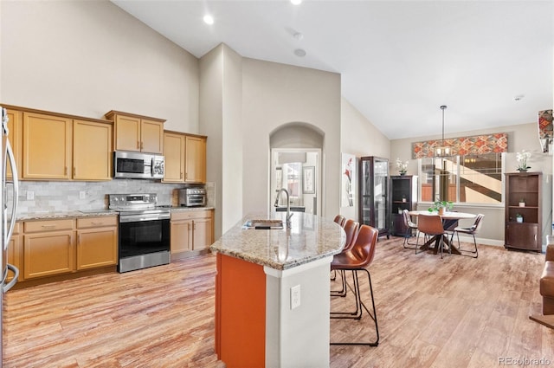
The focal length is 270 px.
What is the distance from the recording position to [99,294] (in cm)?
314

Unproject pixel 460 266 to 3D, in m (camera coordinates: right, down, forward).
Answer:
(3.00, 1.35, 4.47)

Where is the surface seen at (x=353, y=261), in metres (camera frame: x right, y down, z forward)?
(0.65, 0.65, 2.32)

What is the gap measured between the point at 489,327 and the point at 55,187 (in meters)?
5.39

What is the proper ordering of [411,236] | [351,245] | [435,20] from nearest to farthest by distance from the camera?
[351,245]
[435,20]
[411,236]

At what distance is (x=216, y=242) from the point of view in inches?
70.6

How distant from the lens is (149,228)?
420cm

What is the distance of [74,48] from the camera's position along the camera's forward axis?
400 cm

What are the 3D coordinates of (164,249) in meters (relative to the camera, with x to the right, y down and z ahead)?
(-1.79, 1.05, 4.36)

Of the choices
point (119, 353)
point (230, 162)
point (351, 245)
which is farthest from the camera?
point (230, 162)

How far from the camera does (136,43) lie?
15.2 feet

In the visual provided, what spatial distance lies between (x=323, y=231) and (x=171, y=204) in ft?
12.0

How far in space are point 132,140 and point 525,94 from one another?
22.4ft

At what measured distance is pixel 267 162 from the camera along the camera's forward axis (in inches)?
209

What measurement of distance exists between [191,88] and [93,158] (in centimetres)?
227

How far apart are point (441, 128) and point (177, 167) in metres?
6.18

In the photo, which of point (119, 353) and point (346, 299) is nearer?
point (119, 353)

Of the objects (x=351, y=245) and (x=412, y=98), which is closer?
(x=351, y=245)

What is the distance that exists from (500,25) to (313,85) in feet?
9.31

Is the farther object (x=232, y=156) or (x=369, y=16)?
(x=232, y=156)

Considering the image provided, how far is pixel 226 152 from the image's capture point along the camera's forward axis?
4.87 meters

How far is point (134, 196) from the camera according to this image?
445cm

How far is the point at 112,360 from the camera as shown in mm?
1975
